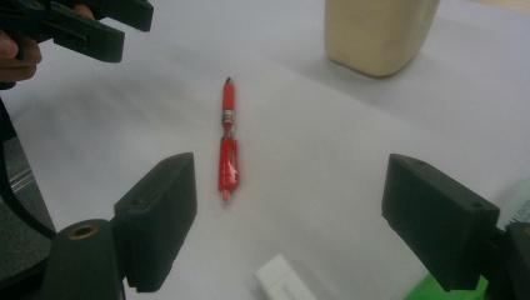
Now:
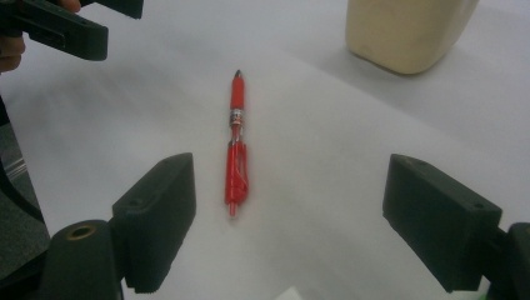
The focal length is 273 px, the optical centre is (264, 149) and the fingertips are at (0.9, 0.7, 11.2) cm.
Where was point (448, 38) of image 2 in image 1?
[411, 43]
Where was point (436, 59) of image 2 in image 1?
[404, 62]
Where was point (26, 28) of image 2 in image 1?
[53, 32]
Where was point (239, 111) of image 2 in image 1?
[230, 112]
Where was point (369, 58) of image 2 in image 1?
[345, 63]
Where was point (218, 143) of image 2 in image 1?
[211, 139]
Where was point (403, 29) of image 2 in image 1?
[372, 36]
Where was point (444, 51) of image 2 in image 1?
[411, 56]
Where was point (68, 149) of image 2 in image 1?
[75, 154]
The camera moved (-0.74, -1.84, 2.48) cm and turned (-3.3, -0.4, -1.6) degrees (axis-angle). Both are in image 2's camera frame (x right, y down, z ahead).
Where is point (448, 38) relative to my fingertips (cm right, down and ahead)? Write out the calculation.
Same point in image 1: (411, 43)
Lens distortion: small
Without the rotation = (411, 43) rotated by (3.3, 0.4, 1.6) degrees = (420, 28)
Shift in x = 420 - 448 = -28 px
Pixels from centre = 420 - 264 = 156 px
Depth = (focal length · move right - pixels from centre · move ahead) / shift = (273 · (-0.74) - 156 · 2.48) / (-28) = (-202.02 - 386.88) / (-28) = -588.9 / (-28) = 21.0 cm
Right of the camera ≈ 14.3 cm
Down from the camera ≈ -8.7 cm
Offset = (right, down, depth) - fingertips = (14.3, -8.7, 21.0) - (0.9, 0.7, 11.2) = (13.4, -9.4, 9.8) cm
Between the fingers? no
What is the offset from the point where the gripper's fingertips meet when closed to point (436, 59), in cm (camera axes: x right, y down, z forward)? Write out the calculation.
Same point in image 1: (404, 62)
Lens distortion: small
Without the rotation = (404, 62) rotated by (3.3, 0.4, 1.6) degrees = (412, 48)
Shift in x = 412 - 436 = -24 px
Pixels from centre = 412 - 264 = 148 px
Depth = (focal length · move right - pixels from centre · move ahead) / shift = (273 · (-0.74) - 148 · 2.48) / (-24) = (-202.02 - 367.04) / (-24) = -569.06 / (-24) = 23.7 cm
Right of the camera ≈ 15.1 cm
Down from the camera ≈ -8.0 cm
Offset = (right, down, depth) - fingertips = (15.1, -8.0, 23.7) - (0.9, 0.7, 11.2) = (14.2, -8.7, 12.5) cm
Between the fingers? no
